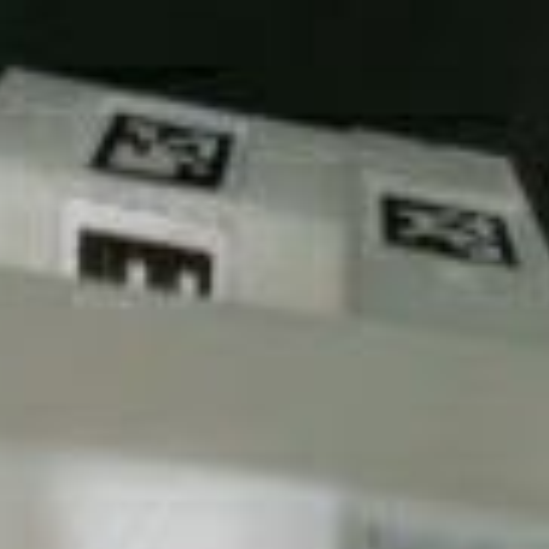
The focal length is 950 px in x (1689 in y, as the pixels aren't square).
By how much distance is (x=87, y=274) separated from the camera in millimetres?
148

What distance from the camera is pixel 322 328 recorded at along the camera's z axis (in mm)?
102

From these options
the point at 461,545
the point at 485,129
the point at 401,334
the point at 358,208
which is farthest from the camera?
the point at 485,129

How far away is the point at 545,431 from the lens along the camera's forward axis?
0.293 ft

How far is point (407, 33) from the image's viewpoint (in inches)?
6.68

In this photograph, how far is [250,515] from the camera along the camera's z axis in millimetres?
80

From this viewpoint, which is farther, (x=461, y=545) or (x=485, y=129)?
(x=485, y=129)

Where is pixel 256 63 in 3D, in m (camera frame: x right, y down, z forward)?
(-0.003, -0.021, 0.173)

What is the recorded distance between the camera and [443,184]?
0.153 meters

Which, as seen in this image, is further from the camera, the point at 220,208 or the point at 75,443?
the point at 220,208

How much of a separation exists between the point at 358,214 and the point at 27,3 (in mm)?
68

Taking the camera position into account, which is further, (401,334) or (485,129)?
(485,129)

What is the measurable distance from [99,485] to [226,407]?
1.3cm

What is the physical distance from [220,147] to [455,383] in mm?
74

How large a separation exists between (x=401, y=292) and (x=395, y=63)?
0.055m

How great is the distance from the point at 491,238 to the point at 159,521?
0.232 feet

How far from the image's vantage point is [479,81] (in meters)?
0.169

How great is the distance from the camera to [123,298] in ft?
0.339

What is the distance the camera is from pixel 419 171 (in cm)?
15.7

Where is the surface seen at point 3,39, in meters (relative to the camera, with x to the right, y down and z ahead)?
(-0.046, -0.023, 0.177)

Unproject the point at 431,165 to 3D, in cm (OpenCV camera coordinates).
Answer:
(2.6, -1.0, 15.9)

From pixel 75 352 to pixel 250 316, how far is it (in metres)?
0.018

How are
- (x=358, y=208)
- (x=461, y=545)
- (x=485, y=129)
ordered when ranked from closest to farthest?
(x=461, y=545) → (x=358, y=208) → (x=485, y=129)
